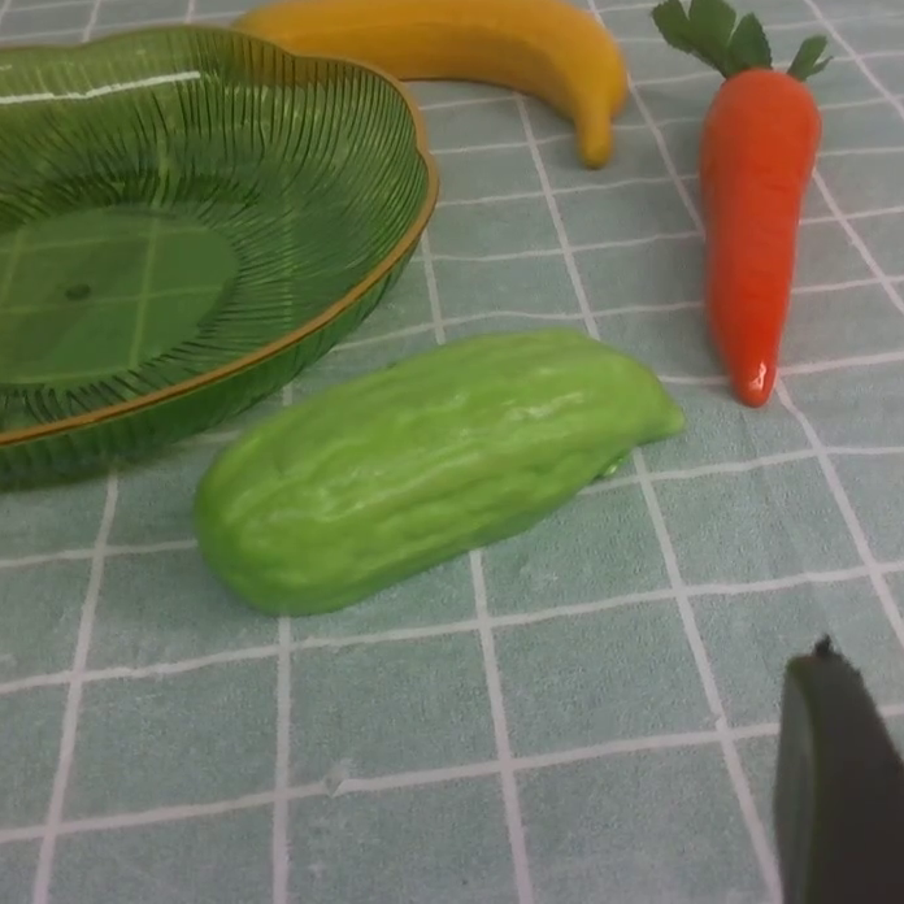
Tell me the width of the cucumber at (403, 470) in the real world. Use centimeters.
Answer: 4.8
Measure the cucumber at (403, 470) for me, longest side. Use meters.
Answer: 0.117
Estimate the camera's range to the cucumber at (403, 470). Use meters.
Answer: 0.264
